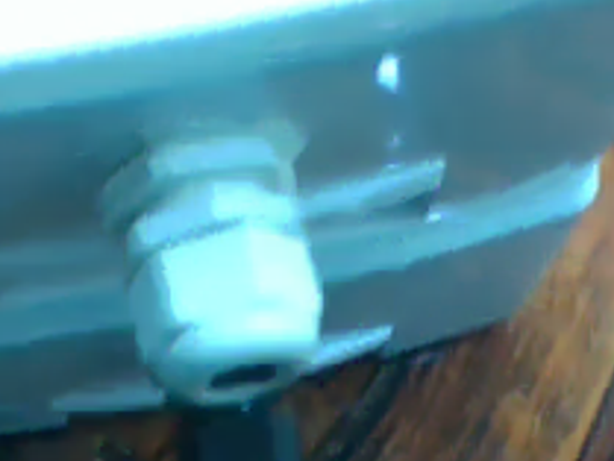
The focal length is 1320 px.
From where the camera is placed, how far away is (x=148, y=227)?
0.617 ft

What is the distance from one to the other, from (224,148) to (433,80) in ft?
0.11

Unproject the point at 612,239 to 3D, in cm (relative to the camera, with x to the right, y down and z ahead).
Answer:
(8.5, 0.2, 36.7)

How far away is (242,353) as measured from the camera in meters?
0.18

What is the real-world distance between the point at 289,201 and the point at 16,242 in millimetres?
51

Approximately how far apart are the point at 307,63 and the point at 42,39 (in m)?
0.04

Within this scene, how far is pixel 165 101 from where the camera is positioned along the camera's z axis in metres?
0.18

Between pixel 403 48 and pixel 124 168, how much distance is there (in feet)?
0.14

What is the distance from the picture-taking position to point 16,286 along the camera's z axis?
0.782 ft

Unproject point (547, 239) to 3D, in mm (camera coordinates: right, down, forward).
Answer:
(51, 2, 283)

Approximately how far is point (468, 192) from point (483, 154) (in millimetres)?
20

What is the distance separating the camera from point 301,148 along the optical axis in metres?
0.20

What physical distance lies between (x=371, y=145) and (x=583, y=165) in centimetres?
6.2

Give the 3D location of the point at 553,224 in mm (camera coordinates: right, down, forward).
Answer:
(51, -1, 275)

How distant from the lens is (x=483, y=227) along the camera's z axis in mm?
268

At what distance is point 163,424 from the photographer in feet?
1.13

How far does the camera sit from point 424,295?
298 millimetres

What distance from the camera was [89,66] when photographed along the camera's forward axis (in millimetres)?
168
